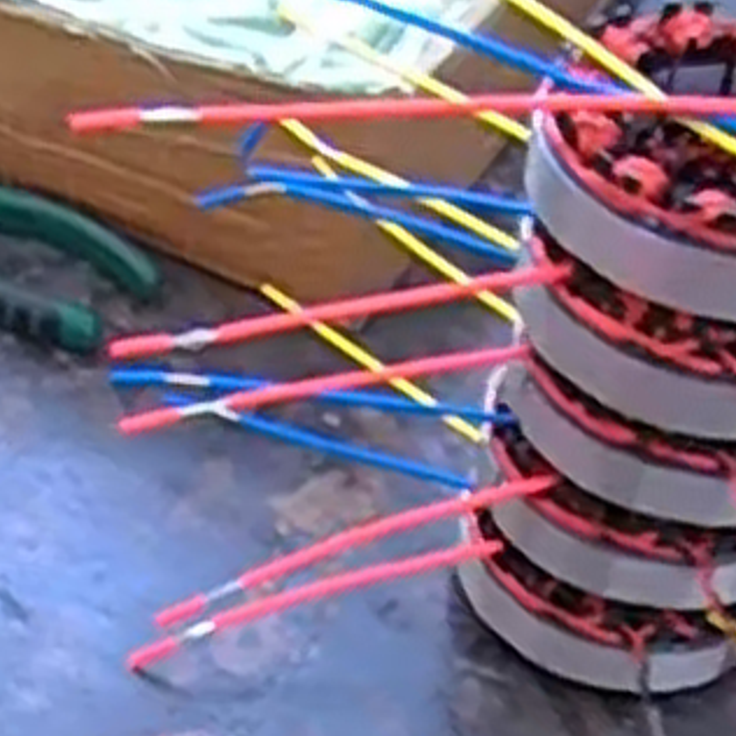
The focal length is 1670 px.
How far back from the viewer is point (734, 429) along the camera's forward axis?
370 millimetres

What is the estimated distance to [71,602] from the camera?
0.452m

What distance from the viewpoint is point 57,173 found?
0.553 m

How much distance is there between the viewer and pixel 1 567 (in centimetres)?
45.8

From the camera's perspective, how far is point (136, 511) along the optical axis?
18.79 inches

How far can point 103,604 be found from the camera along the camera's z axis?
452mm

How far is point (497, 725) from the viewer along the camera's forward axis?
43.8 cm

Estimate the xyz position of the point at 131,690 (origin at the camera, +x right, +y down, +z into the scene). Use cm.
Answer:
(-6.2, 8.4, 43.2)

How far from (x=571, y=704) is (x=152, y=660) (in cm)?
11.1

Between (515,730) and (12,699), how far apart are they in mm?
131

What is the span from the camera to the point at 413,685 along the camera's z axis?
0.445m

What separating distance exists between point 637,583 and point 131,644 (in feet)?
0.440

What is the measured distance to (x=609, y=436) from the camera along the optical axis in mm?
392

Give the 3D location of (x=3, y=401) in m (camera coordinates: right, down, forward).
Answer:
(-0.112, 0.010, 0.506)

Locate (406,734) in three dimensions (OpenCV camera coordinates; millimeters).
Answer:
(10, 95, 434)

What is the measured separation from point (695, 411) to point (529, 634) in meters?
0.101
